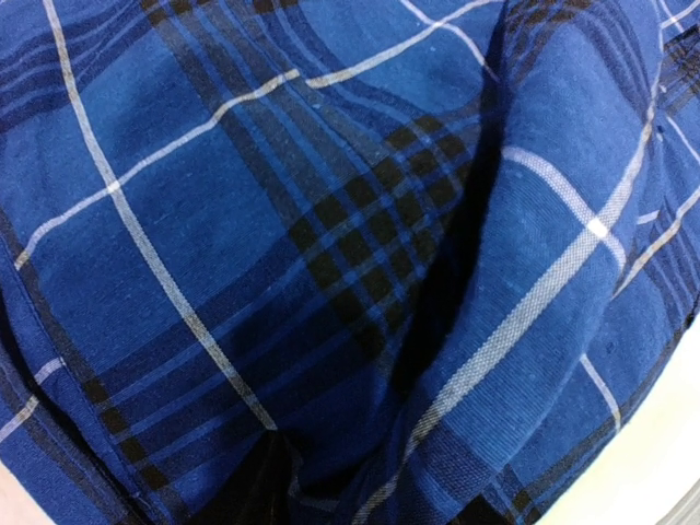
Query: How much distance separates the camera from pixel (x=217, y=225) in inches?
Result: Estimated at 3.5 in.
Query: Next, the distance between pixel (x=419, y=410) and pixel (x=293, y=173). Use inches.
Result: Estimated: 2.4 in.
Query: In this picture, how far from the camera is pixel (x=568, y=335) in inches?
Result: It's 2.4 in away.
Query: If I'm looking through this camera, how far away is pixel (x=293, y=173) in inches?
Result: Looks like 3.6 in.
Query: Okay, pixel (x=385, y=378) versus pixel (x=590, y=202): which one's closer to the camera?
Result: Pixel (x=590, y=202) is closer.
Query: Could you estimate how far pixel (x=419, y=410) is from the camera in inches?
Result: I'd say 2.6 in.
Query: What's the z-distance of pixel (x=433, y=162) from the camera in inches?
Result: Estimated at 3.7 in.
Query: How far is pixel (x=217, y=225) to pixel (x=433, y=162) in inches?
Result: About 2.3 in.
